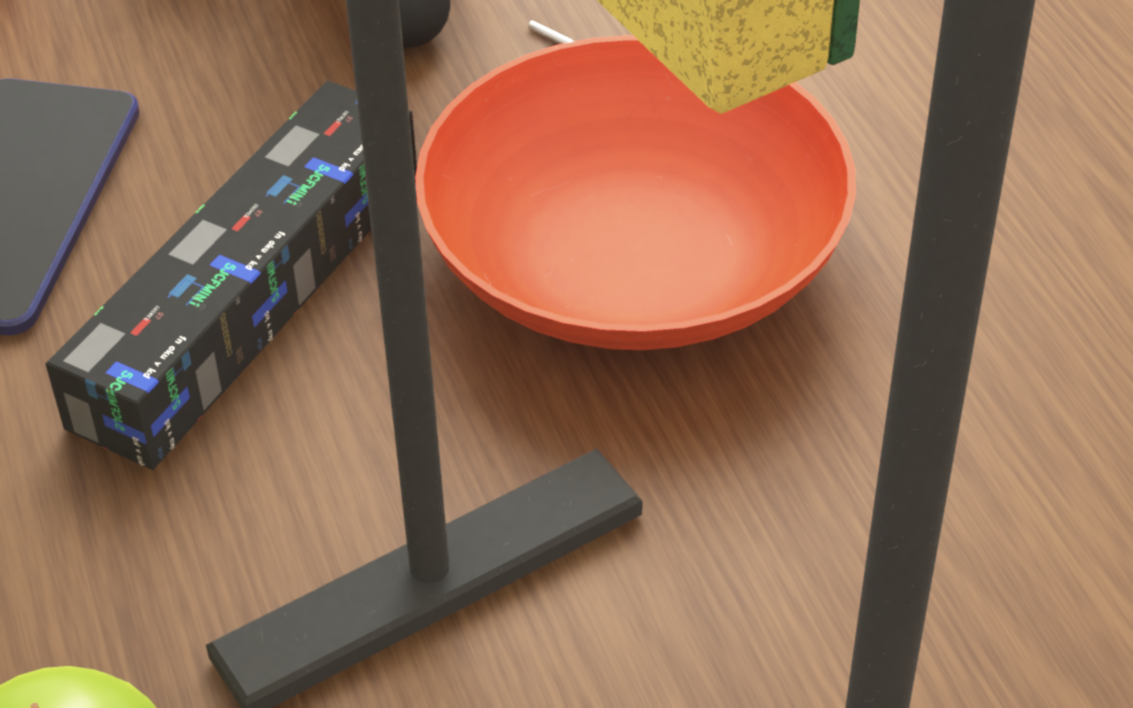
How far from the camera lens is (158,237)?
2.906 feet

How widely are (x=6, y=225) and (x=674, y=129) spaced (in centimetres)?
28.0

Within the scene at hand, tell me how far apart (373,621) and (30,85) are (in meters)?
0.340

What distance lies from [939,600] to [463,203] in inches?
10.04

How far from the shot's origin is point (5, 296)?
2.795ft

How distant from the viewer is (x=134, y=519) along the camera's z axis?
2.570 ft

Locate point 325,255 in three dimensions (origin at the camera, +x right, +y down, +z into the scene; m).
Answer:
(-0.097, -0.040, 0.858)

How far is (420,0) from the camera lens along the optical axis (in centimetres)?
94.1

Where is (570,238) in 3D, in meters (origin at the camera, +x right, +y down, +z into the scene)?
(0.002, -0.047, 0.876)

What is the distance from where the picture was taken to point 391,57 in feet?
1.899

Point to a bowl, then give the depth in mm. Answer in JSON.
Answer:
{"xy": [630, 197], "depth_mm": 892}

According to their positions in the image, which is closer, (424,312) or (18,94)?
(424,312)

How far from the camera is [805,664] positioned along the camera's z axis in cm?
73.5

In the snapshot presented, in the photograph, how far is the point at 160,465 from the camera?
0.801m

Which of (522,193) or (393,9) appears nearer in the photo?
(393,9)

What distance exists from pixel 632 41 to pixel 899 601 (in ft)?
1.625

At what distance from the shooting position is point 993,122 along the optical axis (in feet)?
1.145

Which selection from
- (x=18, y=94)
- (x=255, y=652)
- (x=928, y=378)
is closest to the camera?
(x=928, y=378)
